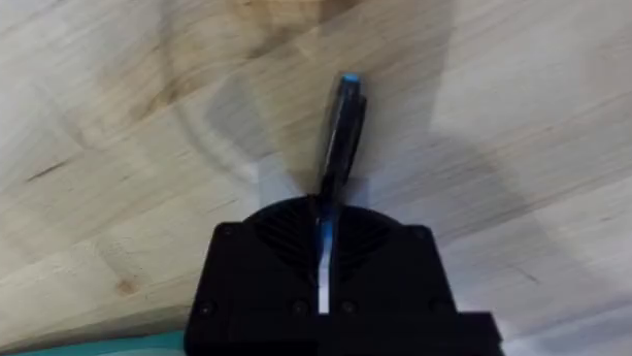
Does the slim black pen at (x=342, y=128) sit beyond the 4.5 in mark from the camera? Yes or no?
yes
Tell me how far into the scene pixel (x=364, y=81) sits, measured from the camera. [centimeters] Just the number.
18.3
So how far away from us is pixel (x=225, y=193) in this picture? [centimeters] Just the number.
21.3
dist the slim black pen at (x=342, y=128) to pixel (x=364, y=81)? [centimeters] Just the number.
2.5
